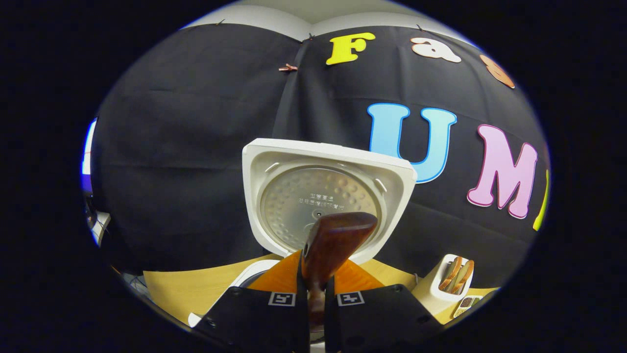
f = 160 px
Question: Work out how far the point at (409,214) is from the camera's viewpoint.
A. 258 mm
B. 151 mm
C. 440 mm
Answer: C. 440 mm

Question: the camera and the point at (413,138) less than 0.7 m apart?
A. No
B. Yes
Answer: B. Yes

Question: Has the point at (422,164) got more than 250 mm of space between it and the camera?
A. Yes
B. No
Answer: A. Yes

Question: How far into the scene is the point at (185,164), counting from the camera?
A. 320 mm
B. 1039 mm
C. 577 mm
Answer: C. 577 mm

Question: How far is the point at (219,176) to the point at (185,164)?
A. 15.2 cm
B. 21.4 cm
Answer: B. 21.4 cm

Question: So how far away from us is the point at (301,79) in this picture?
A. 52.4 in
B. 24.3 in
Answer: B. 24.3 in

